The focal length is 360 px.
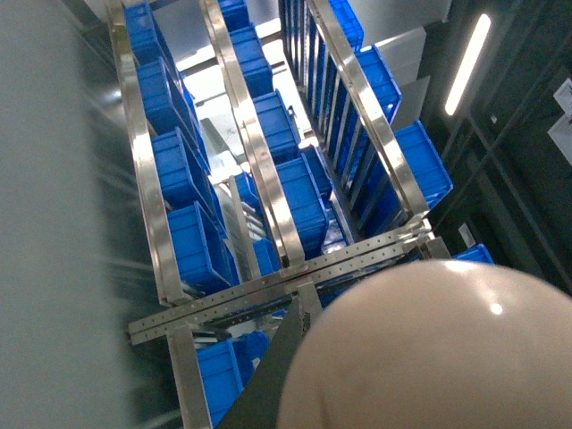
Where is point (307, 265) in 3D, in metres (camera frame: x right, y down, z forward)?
(0.060, 0.191, 1.571)

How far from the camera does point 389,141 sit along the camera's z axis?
1581 mm

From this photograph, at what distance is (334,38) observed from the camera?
1.813 metres

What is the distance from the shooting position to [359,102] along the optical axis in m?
1.670

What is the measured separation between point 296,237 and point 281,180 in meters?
0.313

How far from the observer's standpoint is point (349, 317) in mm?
71

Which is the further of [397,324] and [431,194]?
[431,194]

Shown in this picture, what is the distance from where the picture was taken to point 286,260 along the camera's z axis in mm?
1519

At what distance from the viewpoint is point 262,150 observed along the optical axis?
168.3 centimetres

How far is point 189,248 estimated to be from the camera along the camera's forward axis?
1640 mm

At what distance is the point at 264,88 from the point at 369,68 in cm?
56.8

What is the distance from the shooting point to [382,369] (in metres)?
0.062

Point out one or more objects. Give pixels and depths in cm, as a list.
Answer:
- shelf rails (268,286): 163.4 cm

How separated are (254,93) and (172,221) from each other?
2.781 ft

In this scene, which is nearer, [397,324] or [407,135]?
[397,324]

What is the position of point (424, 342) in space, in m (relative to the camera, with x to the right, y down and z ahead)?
(0.023, 0.021, 0.062)

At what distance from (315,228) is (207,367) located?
2.432 ft
